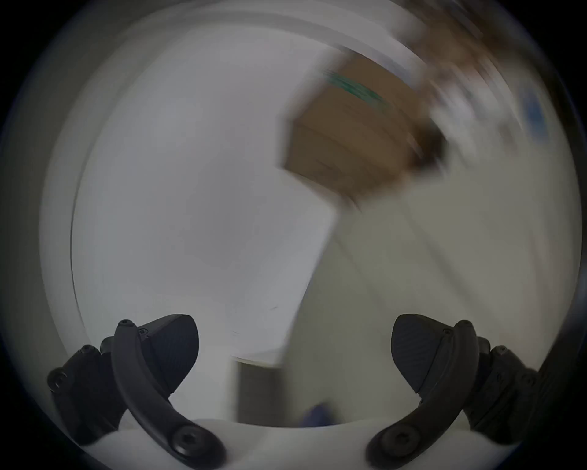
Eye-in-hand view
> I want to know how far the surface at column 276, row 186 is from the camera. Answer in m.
1.10
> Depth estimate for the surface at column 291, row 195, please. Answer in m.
1.12
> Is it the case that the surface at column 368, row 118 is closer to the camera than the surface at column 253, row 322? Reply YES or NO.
YES
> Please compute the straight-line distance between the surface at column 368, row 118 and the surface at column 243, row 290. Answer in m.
1.19
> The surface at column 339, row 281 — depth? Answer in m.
0.79
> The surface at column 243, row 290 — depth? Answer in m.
1.13
